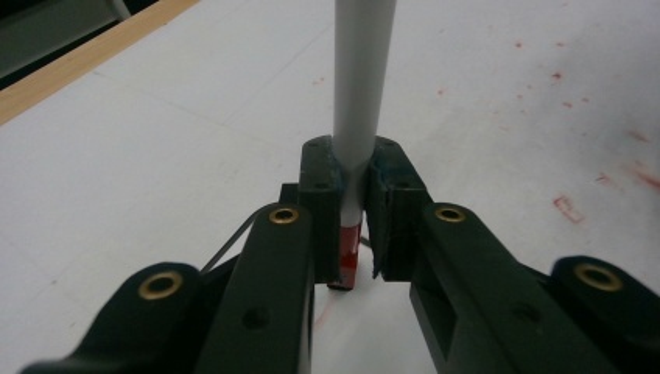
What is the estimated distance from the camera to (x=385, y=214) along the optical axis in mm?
80

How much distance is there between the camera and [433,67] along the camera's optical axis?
23.1cm

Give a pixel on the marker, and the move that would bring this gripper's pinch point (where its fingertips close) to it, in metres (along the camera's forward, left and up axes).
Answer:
(354, 141), offset (-0.024, -0.001, 0.007)

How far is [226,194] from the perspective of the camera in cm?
18.2

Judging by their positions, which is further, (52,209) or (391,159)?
(52,209)

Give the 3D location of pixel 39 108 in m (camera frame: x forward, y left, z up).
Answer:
(0.251, 0.218, 0.059)

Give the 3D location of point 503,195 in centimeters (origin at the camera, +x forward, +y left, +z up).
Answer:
(16.3, -8.4, -0.4)

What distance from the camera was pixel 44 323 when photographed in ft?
0.484

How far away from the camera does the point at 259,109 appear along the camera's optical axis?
0.730 ft

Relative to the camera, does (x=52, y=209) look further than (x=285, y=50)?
No

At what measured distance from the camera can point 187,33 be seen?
29.9 cm

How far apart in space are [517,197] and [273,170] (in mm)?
125

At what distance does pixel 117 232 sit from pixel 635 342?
198 millimetres

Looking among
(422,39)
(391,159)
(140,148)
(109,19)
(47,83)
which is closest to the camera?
(391,159)

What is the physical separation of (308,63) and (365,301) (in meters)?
0.181

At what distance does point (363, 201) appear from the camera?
3.93 inches

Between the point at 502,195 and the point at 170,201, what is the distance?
17.1 centimetres

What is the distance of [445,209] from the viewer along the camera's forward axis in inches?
2.95
